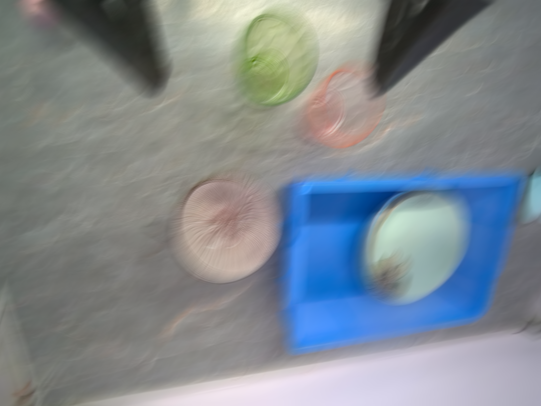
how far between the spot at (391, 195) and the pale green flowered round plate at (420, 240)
Measured in 3D, the distance from the spot at (391, 195) to the pale green flowered round plate at (420, 240) is 3.6in.
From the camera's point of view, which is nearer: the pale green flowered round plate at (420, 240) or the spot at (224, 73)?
In the comparison between the pale green flowered round plate at (420, 240) and the spot at (224, 73), the closer to the camera is the spot at (224, 73).
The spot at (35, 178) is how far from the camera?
The distance from the camera to the spot at (35, 178) is 12.2in.
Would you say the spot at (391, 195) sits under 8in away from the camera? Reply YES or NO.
NO.
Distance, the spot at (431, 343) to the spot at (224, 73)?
Measured in 3D, the distance from the spot at (431, 343) to the spot at (224, 73) is 27.9in.
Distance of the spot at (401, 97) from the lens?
The spot at (401, 97) is at a depth of 15.4in.
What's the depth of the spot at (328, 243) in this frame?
The depth of the spot at (328, 243) is 16.4in.
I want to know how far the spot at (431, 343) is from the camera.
From where the picture was taken, the spot at (431, 343) is about 21.5in away.
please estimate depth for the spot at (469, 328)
The depth at the spot at (469, 328) is 22.0in.
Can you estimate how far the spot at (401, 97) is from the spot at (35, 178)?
Measured in 3D, the distance from the spot at (35, 178) to the spot at (401, 97) is 22.2in.
